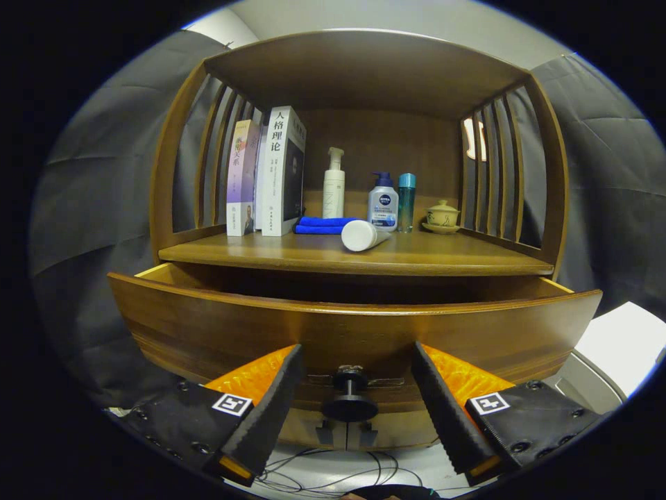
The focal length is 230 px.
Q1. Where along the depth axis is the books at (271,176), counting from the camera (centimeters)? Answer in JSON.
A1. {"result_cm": 34.8}

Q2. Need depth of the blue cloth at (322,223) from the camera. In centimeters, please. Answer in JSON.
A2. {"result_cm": 39.4}

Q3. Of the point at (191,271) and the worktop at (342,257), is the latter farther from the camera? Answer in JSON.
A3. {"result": false}

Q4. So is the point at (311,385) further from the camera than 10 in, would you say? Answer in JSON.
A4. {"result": false}

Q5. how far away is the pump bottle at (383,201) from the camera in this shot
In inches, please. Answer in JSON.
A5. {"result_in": 17.0}

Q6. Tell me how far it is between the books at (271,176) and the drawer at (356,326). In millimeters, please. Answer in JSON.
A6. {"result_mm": 312}

